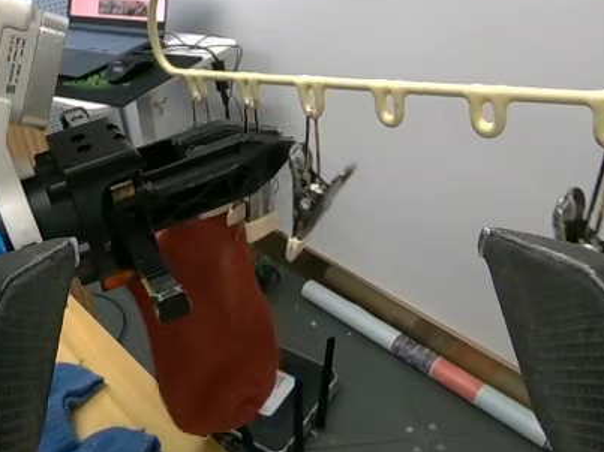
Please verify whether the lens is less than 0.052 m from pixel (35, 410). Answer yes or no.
No.
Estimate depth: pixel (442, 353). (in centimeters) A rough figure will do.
Approximately 131 cm.
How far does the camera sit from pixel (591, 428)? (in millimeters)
Approximately 82 mm.
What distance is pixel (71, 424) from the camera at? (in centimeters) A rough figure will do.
Approximately 38 cm.
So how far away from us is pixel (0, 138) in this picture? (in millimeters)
Approximately 189 mm.
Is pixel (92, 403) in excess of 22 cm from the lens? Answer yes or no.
Yes.
